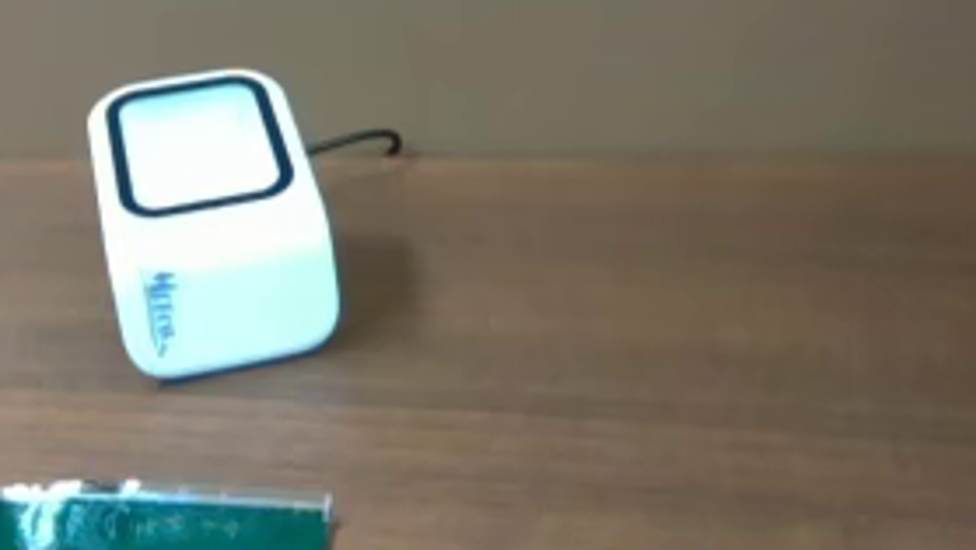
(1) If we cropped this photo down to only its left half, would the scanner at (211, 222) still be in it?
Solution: yes
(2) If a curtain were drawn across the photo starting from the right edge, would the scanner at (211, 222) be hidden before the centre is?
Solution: no
